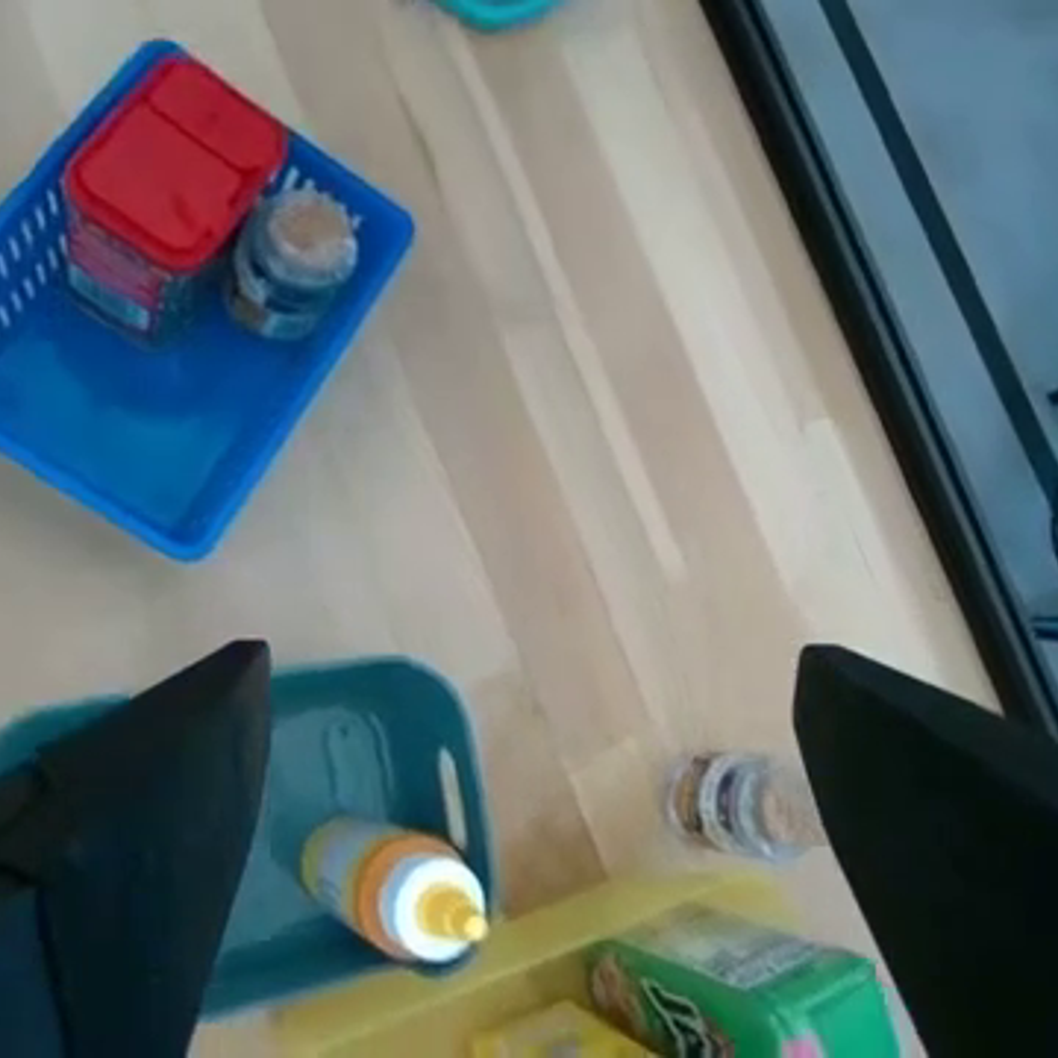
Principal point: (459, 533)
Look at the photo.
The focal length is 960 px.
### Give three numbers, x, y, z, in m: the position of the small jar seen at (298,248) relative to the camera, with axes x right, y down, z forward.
(-0.054, -0.095, 0.328)

